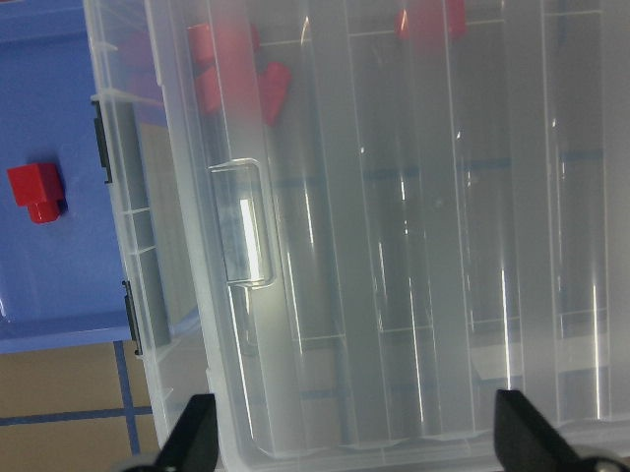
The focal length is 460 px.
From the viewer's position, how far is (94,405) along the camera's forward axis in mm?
504

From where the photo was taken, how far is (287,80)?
436 mm

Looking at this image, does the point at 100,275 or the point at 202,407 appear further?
the point at 100,275

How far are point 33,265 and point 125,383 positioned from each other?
157 mm

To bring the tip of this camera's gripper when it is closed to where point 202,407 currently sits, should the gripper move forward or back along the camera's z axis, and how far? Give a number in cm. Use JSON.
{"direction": "back", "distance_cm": 2.6}

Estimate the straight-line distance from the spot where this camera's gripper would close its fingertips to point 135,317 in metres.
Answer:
0.211

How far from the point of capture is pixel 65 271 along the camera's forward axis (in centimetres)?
47.7

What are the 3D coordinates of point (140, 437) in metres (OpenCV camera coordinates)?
(-0.198, 0.223, 0.510)

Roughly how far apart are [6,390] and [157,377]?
299mm

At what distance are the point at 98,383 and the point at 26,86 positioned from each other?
0.317 meters

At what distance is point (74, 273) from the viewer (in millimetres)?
477

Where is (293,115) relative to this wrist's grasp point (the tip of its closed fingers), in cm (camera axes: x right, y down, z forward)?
(-3.6, -17.8, 28.9)

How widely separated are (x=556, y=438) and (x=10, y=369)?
0.557m

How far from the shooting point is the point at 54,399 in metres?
0.503

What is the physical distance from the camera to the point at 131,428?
508 millimetres

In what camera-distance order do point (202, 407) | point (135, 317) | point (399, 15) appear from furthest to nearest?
point (399, 15) → point (135, 317) → point (202, 407)

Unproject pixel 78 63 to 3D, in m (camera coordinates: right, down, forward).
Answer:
(-0.234, -0.171, 0.445)

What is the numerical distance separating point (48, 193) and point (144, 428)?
27.2cm

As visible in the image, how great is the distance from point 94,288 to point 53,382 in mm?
120

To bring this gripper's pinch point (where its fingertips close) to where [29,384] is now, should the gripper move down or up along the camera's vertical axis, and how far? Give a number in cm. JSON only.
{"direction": "down", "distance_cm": 10.4}

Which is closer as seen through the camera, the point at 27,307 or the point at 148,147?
the point at 148,147

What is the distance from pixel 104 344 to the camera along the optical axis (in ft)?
1.611

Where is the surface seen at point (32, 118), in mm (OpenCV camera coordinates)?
(-283, -119, 453)

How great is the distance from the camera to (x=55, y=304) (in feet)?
1.580

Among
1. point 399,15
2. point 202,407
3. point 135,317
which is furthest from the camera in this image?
point 399,15

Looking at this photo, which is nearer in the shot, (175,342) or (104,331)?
(175,342)

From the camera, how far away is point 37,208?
0.442 meters
